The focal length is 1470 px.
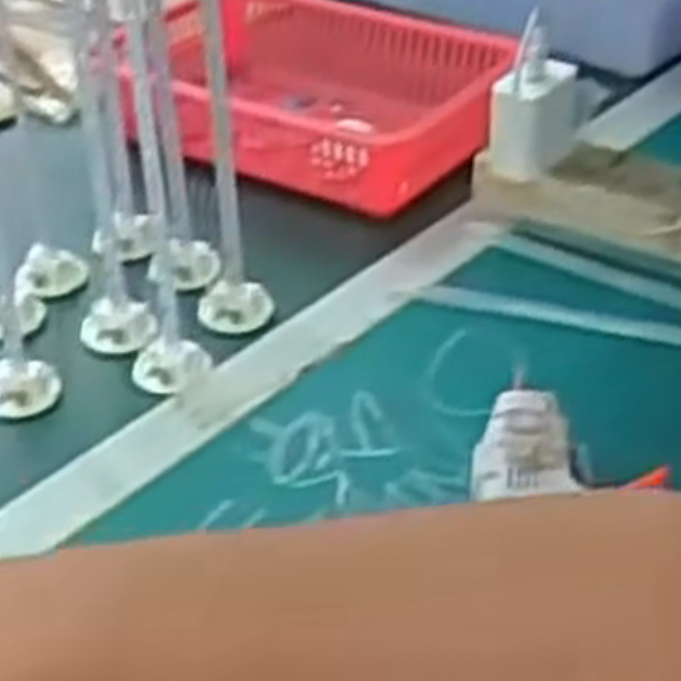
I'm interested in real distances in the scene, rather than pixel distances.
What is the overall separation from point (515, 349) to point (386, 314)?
7.2cm

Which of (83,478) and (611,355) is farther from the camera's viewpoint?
(611,355)

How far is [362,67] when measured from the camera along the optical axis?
3.220ft

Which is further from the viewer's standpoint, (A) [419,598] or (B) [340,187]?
(B) [340,187]

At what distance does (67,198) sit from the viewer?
3.040 feet

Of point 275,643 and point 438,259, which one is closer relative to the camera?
point 275,643

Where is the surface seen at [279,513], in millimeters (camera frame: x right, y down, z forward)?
(-27, 75, 639)

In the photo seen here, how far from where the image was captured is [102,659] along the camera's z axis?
0.332 metres

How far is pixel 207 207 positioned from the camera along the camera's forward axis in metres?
0.927

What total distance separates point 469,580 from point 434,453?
0.299 metres

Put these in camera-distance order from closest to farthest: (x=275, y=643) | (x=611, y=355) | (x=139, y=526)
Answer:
(x=275, y=643), (x=139, y=526), (x=611, y=355)

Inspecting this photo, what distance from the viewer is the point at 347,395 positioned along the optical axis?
70.4 cm

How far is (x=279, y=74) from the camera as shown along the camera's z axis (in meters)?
1.002

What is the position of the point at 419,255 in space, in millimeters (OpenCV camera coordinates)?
(43, -47, 815)

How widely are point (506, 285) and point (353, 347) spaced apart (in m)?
0.097

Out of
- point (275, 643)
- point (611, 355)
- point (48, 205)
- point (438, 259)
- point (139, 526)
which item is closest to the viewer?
point (275, 643)

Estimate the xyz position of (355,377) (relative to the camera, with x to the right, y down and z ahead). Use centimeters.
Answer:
(0.7, 1.8, 71.7)

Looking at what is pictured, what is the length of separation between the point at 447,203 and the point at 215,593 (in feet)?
1.761

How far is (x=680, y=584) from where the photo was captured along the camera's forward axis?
38.6 cm

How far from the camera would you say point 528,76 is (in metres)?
0.775

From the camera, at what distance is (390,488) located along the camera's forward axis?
25.44 inches

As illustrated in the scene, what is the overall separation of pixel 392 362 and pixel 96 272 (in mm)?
189

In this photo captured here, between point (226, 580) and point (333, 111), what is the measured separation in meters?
0.695
